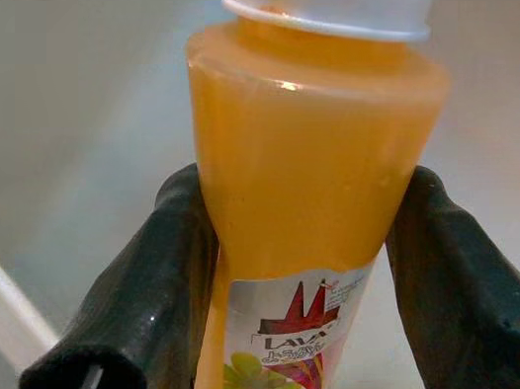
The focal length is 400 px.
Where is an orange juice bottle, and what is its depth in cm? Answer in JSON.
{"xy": [317, 106], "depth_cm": 5.8}
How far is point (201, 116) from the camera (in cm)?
6.9
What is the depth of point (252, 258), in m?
0.07
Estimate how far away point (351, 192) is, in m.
0.07
